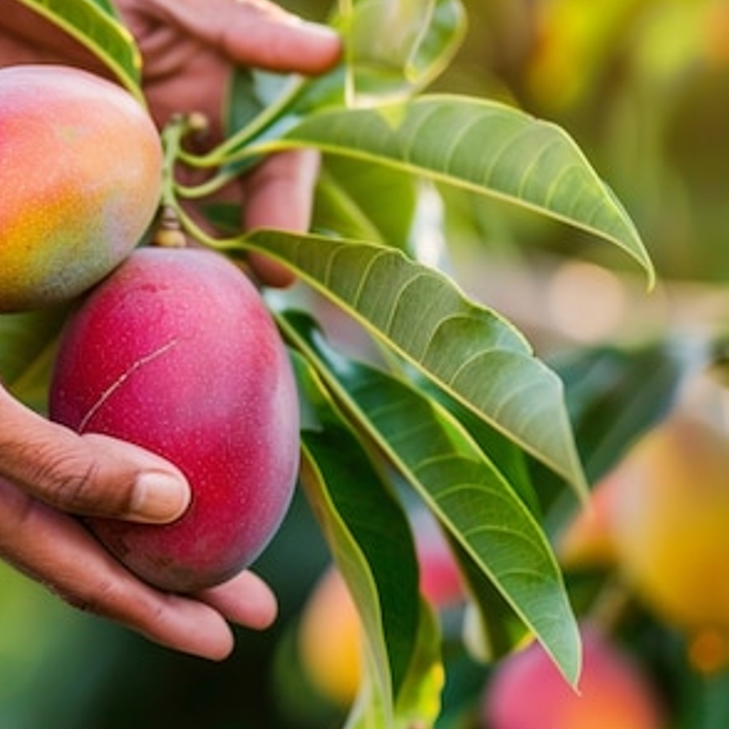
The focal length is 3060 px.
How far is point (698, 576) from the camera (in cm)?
118.1
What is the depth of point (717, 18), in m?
1.489
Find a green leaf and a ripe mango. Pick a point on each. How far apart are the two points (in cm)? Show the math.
Green leaf: pixel (393, 645), depth ≈ 92.7 cm
Ripe mango: pixel (187, 407), depth ≈ 88.8 cm
Gap in the image plane ≈ 9.6 cm
Depth gap = 92.7 − 88.8 = 3.9 cm
Straight-line distance = √(gap in the image plane² + depth gap²) = √(9.6² + 3.9²) = 10.4 cm
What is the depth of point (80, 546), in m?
0.891
